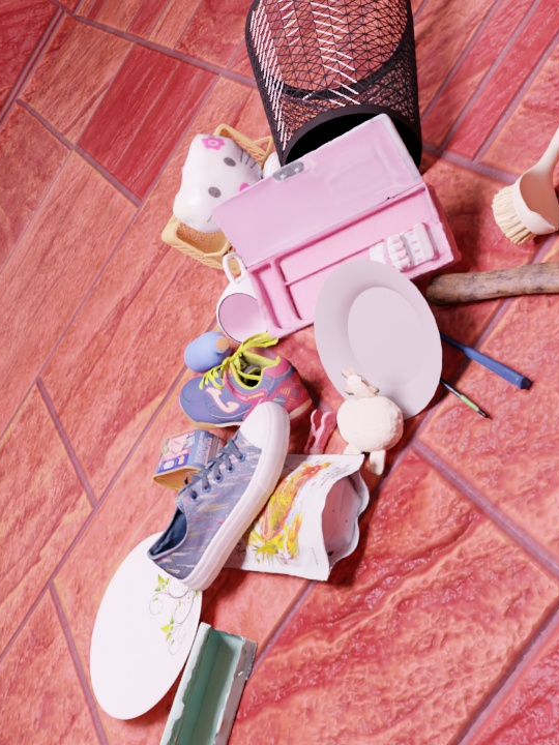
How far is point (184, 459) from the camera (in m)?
1.208
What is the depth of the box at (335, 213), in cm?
103.1
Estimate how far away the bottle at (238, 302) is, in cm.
129.2
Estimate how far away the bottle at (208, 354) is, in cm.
126.9
